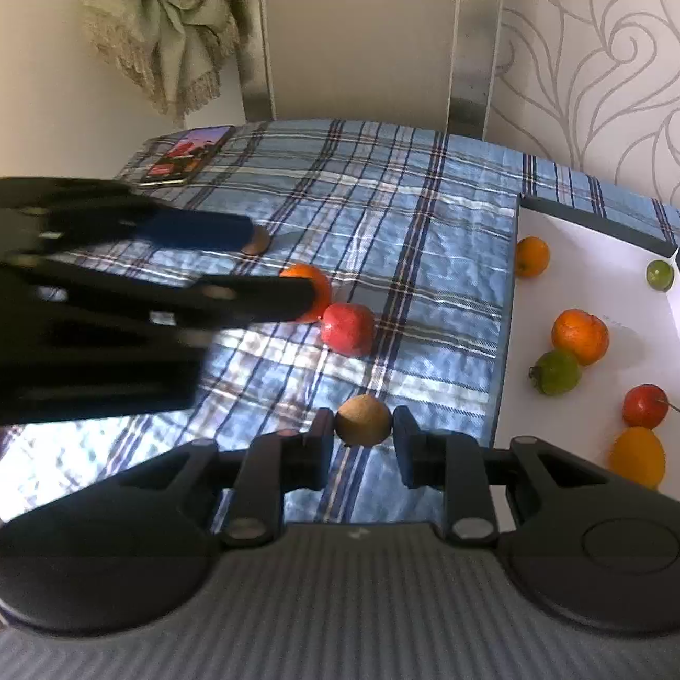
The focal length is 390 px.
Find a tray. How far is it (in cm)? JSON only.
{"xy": [605, 262], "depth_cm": 29.9}
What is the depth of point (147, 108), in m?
0.486
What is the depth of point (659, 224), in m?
0.355
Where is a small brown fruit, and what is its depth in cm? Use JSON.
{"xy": [363, 427], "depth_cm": 13.1}
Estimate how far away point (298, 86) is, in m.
0.518
